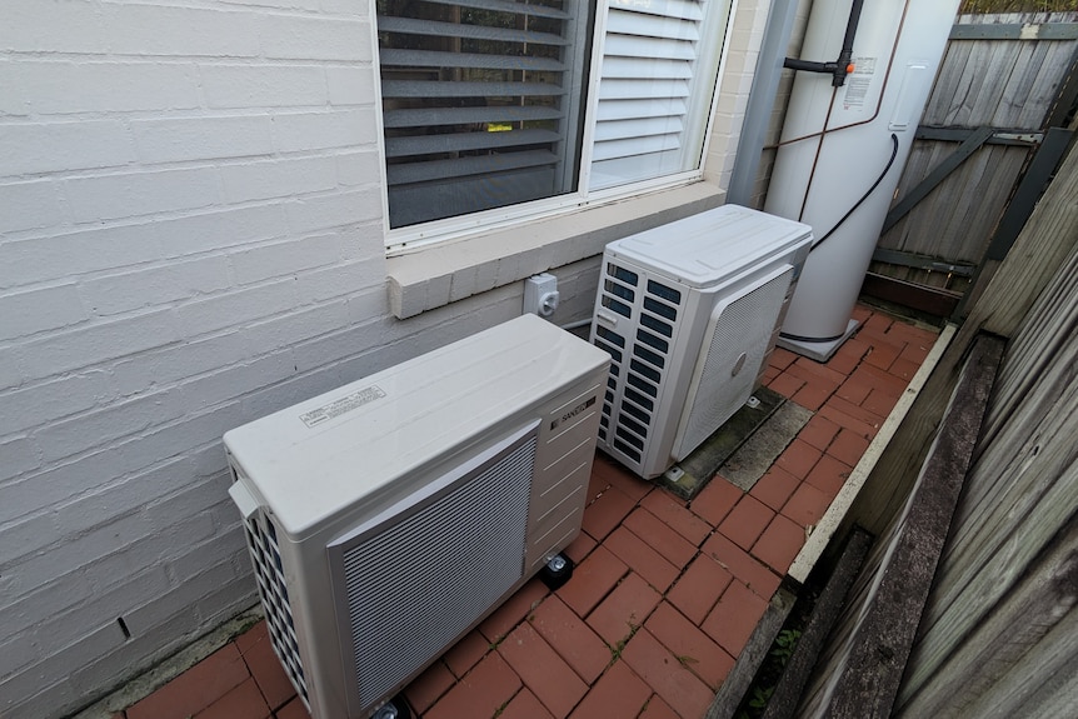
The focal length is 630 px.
Relative to the camera, the white window sill sits at a depth of 1.72 metres.
Along the camera's viewing axis, the fan grille on outdoor unit seen at x=437, y=572 is 1.26 metres out.
Of the spot at pixel x=298, y=25 and the side vent louver seen at x=634, y=355, the more distant from the viewpoint is the side vent louver seen at x=634, y=355.
The spot at pixel x=185, y=608 lies at roughly 1.45 metres from the camera.
The distance separating the side vent louver seen at x=634, y=355 and the white window sill seen at x=532, y=249 is roughly 0.43 metres.
The depth of the spot at pixel x=362, y=528 is 1.06 metres.
